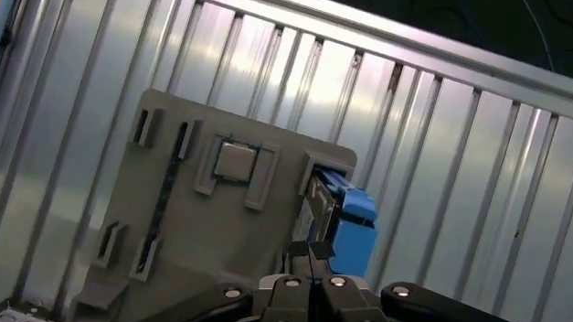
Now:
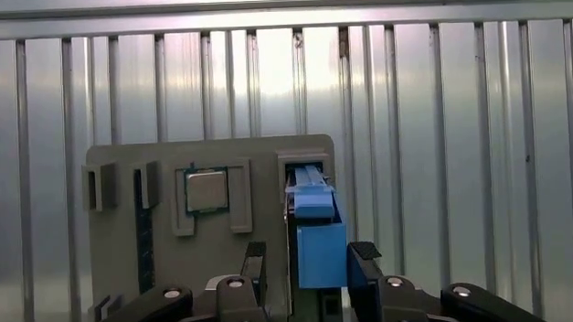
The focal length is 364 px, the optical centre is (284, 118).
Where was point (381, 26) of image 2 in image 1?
[432, 75]
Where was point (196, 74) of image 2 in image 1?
[260, 59]
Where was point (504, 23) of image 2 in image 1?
[539, 111]
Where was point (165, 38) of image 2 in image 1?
[244, 19]
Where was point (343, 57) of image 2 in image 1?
[389, 89]
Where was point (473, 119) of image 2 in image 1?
[482, 184]
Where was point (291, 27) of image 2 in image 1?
[355, 48]
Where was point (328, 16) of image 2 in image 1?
[391, 50]
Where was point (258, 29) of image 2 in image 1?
[326, 40]
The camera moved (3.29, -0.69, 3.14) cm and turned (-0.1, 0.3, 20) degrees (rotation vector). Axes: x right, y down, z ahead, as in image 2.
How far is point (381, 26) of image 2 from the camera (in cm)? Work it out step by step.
Same point in image 1: (432, 75)
Lens distortion: small
With the camera's turn undone = (432, 75) rotated by (0.1, -0.3, -20) degrees = (406, 27)
Parallax in x = 406 − 381 = 25 px
Pixels from centre = 406 − 284 = 122 px
Depth = (focal length × move right − pixels from centre × move ahead) ÷ parallax = (364 × 3.29 − 122 × 3.14) ÷ 25 = (1197.56 − 383.08) ÷ 25 = 814.48 ÷ 25 = 32.6 cm
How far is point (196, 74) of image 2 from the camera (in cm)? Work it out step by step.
Same point in image 1: (260, 59)
Lens distortion: small
With the camera's turn undone = (260, 59) rotated by (0.1, -0.3, -20) degrees = (239, 70)
Parallax in x = 239 − 196 = 43 px
Pixels from centre = 239 − 284 = -45 px
Depth = (focal length × move right − pixels from centre × move ahead) ÷ parallax = (364 × 3.29 − (-45) × 3.14) ÷ 43 = (1197.56 − (-141.3)) ÷ 43 = 1338.86 ÷ 43 = 31.1 cm
